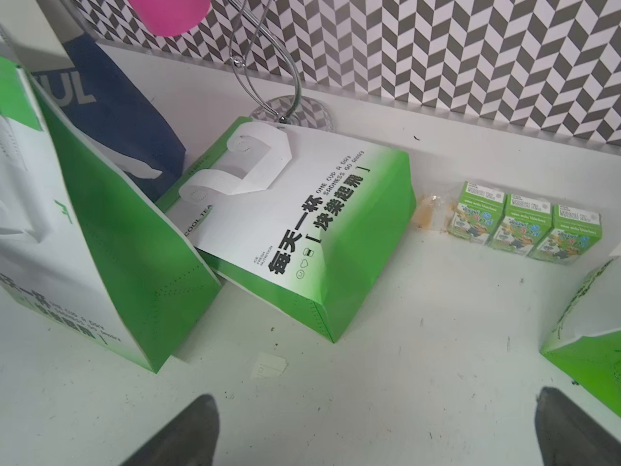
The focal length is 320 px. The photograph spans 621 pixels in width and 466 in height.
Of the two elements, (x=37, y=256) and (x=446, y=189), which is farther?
(x=446, y=189)

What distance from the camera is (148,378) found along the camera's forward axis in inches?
14.90

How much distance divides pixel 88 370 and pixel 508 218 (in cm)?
48.4

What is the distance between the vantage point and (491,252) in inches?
14.66

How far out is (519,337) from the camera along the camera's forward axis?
1.070 feet

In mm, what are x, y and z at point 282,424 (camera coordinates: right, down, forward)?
(-25, 179, 334)

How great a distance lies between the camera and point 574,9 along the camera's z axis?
0.323 metres

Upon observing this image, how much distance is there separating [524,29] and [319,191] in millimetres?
319

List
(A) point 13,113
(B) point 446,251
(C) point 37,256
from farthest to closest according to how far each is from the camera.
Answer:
1. (B) point 446,251
2. (C) point 37,256
3. (A) point 13,113

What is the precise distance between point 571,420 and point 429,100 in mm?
501

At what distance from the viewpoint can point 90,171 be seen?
0.762ft

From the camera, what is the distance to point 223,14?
0.558 meters

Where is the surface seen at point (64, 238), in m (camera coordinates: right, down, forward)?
(-0.168, 0.003, 0.248)

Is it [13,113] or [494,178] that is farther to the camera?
[494,178]

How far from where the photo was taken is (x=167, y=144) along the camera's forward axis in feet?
1.490

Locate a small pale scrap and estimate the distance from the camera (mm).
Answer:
(270, 366), 361 mm

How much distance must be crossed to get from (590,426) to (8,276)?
415 mm

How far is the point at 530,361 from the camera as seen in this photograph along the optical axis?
1.031ft
